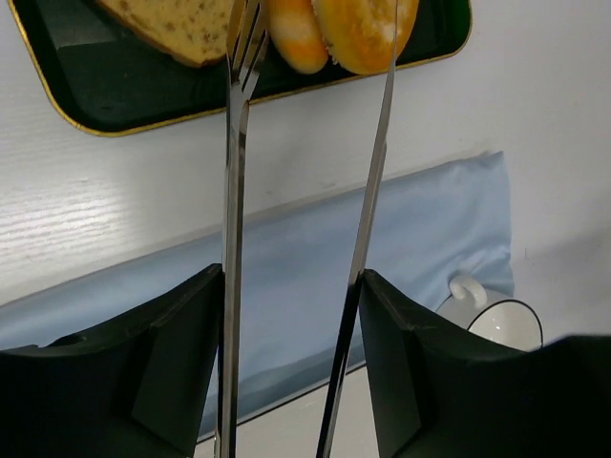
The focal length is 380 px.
If I flick the tray at (95, 91) sideways toward whichever left-or-right border of the image is farthest, does it go left or right?
Right

If the image were rotated 180 degrees, which side of the small roll at (298, 38) would the toast at (177, 24) be on, left or right?
Right

If a spotlight sweeping sideways lit the toast at (177, 24) first and then the small roll at (298, 38), which way was it moving, left or right?
Right

Would a gripper entering from the left border of the photo reach the tray at (95, 91) sooner than one entering from the right border?
Yes

